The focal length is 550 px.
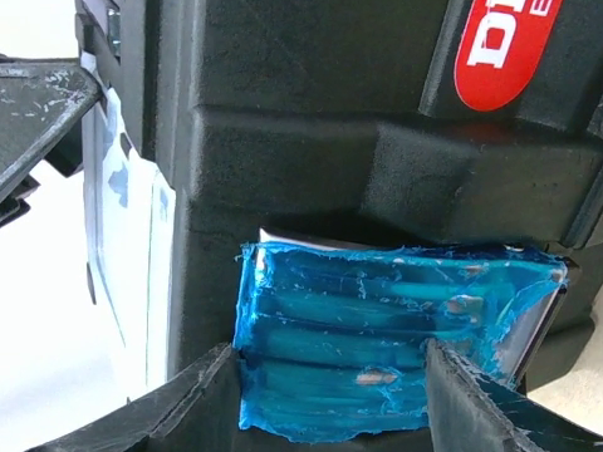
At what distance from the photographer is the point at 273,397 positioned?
14.3 cm

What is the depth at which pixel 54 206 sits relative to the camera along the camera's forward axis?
589mm

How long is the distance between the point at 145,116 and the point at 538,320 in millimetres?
121

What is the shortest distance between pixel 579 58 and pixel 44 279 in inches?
23.44

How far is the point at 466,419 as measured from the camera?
100 millimetres

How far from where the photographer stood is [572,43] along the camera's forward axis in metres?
0.127

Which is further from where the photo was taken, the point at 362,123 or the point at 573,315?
the point at 573,315

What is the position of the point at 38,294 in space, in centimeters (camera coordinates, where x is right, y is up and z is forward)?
(-28.4, -7.5, 60.7)

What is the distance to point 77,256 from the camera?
61.4cm

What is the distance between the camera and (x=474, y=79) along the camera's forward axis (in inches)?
4.99

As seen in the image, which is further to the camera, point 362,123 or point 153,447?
point 362,123

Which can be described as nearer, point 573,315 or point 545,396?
point 573,315

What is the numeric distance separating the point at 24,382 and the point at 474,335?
24.29 inches

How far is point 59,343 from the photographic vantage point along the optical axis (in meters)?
0.631

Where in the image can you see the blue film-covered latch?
[364,318]

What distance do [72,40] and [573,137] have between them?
536 millimetres

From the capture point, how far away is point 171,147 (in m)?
0.132

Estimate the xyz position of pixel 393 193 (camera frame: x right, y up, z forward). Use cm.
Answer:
(2.2, 0.8, 13.0)
